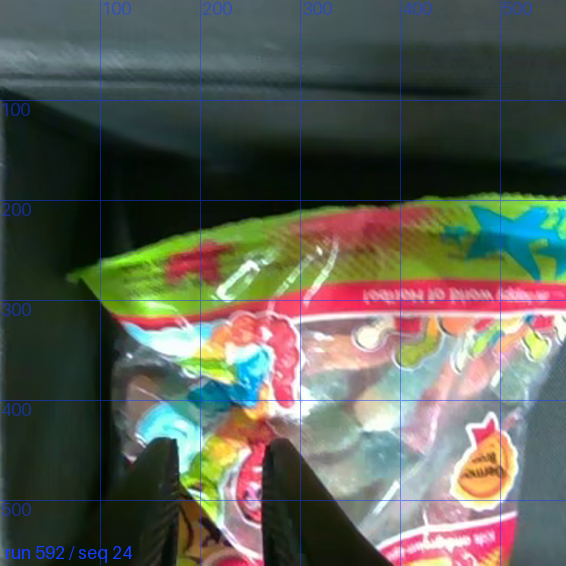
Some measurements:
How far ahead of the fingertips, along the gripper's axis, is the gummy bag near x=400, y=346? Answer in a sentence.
Projected onto the approach axis, the distance from the fingertips to the gummy bag near x=400, y=346 comes to 1.6 in.

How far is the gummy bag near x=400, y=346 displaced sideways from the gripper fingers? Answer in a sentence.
The side offset from the fingertips to the gummy bag near x=400, y=346 works out to 1.9 in right.

